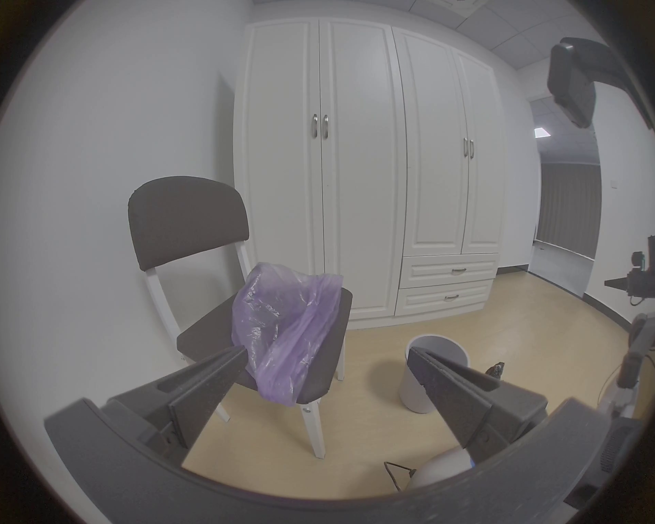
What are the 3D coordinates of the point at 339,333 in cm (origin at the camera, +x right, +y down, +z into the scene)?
(2.5, 15.3, 36.1)

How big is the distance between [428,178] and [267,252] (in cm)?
86.1

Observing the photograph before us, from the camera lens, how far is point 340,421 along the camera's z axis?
0.50 meters

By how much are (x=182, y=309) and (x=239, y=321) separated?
1.886ft

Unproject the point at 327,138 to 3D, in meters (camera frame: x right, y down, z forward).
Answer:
(0.002, -0.533, 0.674)

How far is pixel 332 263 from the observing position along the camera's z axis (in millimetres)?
854

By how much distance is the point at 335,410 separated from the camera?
54.0cm

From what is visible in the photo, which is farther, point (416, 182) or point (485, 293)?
point (485, 293)

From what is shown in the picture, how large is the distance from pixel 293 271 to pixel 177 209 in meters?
0.34

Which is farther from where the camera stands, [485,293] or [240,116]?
[485,293]

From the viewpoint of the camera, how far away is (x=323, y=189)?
0.74m

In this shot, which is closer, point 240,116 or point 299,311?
point 299,311

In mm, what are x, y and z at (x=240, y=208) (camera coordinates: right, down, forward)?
(-298, -182, 556)

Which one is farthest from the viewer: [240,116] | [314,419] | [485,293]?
[485,293]

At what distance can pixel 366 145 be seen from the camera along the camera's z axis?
69.3cm

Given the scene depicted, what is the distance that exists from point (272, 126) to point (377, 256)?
2.546 ft

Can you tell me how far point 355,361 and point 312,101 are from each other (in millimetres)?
1207

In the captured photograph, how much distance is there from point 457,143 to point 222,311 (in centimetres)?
126.4

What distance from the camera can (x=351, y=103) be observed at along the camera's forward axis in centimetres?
62.4

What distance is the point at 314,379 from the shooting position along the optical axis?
24.7cm

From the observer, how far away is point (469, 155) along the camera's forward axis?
2.335 feet

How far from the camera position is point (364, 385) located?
64.2 cm

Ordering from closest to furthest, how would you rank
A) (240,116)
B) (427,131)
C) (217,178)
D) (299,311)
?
1. (299,311)
2. (240,116)
3. (427,131)
4. (217,178)
